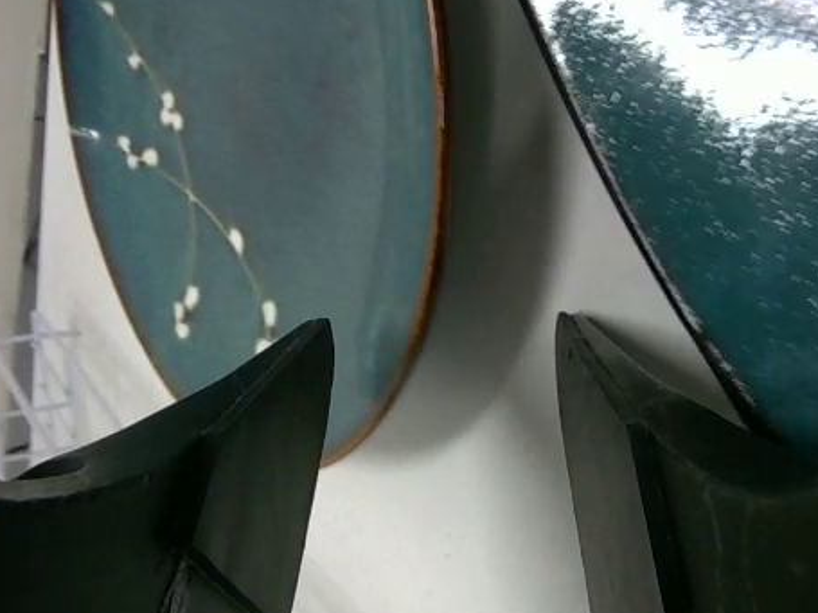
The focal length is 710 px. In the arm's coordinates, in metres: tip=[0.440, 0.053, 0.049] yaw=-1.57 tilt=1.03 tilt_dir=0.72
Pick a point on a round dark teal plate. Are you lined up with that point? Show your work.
Round dark teal plate: at (252, 35)
Going straight down, the gripper lands at: (444, 334)
Gap right in the picture ≈ -0.088 m
Gap up in the picture ≈ 0.069 m
Picture right, in the arm's axes = (cos(yaw), sin(yaw)) = (cos(-1.57), sin(-1.57)) = (0.001, -1.000)
Picture up, in the arm's axes = (-sin(yaw), cos(yaw)) = (1.000, 0.001)
Move = gap right * picture right + gap up * picture up = -0.088 * (0.001, -1.000) + 0.069 * (1.000, 0.001) = (0.069, 0.088) m
New position = tip + move = (0.440, 0.053) + (0.069, 0.088) = (0.509, 0.141) m
Distance to move = sqrt(0.069^2 + 0.088^2) = 0.112 m
Lined up (within 0.02 m)? 0.112 >= 0.02, so no
